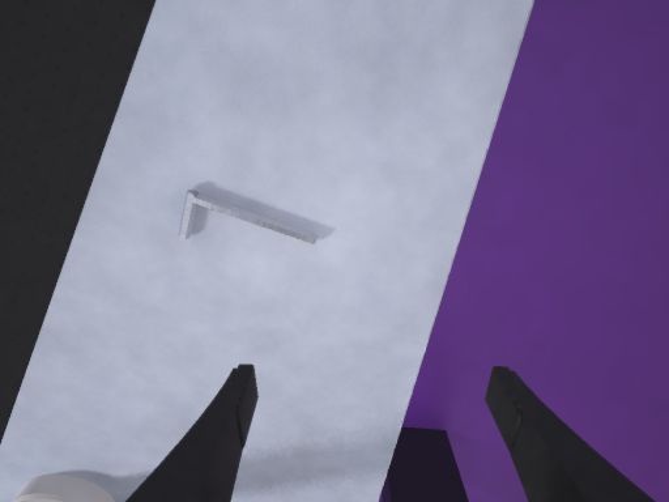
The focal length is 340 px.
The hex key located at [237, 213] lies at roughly 20.3 centimeters from the camera.
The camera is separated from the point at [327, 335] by 25.3 centimeters.
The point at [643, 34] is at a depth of 81.7 centimeters.
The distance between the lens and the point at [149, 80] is 17.6 centimeters.
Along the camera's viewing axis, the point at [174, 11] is 16.3 centimeters out.
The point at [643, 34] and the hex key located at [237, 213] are 113.2 centimeters apart.
